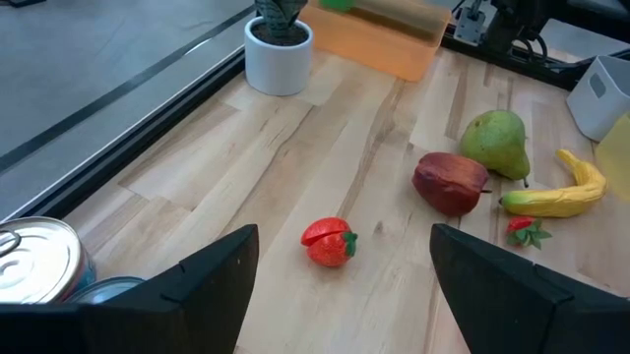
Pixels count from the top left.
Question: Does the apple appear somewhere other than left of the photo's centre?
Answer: yes

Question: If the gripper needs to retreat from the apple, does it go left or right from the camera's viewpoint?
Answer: left

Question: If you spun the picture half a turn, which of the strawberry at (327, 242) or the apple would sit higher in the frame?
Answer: the strawberry

